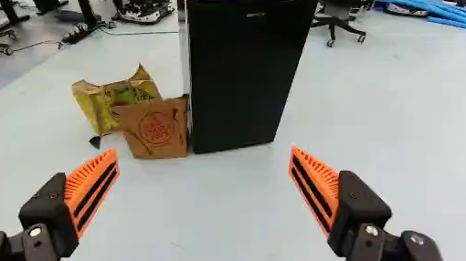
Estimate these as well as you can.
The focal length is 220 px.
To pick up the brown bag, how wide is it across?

Approximately 0.321 m

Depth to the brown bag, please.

Approximately 1.087 m

